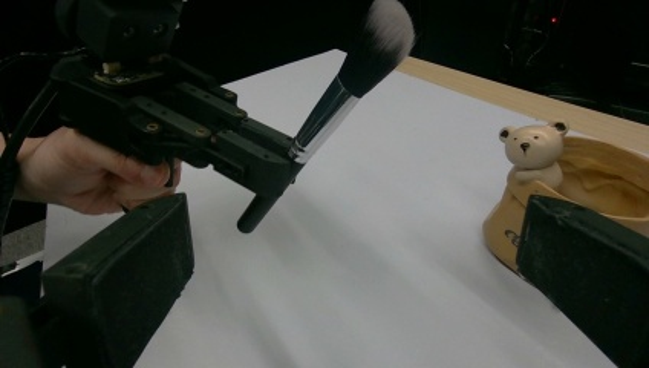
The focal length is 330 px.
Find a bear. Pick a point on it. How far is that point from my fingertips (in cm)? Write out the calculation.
Where the fingertips would meet: at (350, 203), depth ≈ 11.2 cm
Bear: at (533, 141), depth ≈ 17.5 cm
Ahead = object depth − fingertip depth = 17.5 − 11.2 = 6.3 cm
Right of the fingertips ≈ 10.2 cm
Down from the fingertips ≈ -2.9 cm
Distance = √(ahead² + right² + down²) = √(6.3² + 10.2² + (-2.9)²) = 12.3 cm
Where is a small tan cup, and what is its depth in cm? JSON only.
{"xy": [605, 184], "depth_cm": 20.8}
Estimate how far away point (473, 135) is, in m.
0.365
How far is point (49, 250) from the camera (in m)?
0.301
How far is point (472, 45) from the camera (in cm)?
147.7
